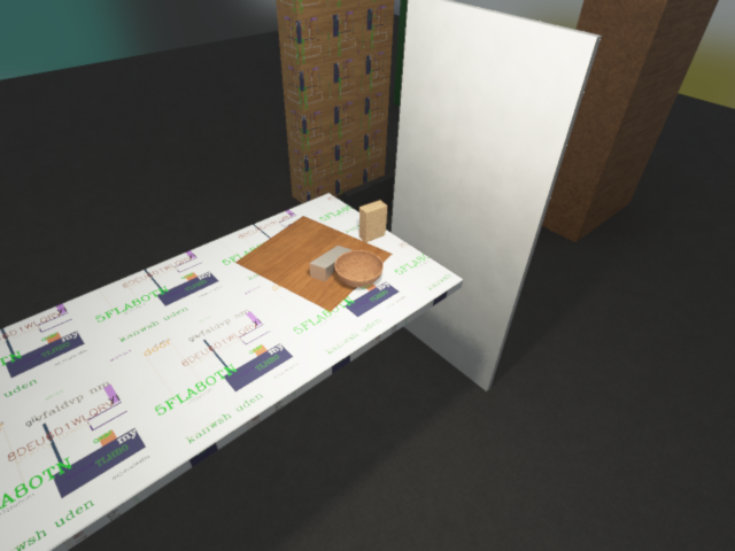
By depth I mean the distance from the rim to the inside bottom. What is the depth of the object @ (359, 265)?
36 millimeters
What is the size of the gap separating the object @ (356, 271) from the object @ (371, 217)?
85 millimeters
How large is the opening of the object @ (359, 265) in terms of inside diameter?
111 millimeters
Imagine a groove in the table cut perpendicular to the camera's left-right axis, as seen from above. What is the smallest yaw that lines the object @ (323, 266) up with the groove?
23 degrees
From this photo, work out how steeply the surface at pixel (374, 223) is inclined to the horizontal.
90 degrees
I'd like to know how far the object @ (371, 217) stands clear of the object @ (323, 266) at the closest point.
47 millimeters
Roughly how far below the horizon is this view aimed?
40 degrees
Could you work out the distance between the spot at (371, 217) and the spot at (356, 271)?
155 millimeters
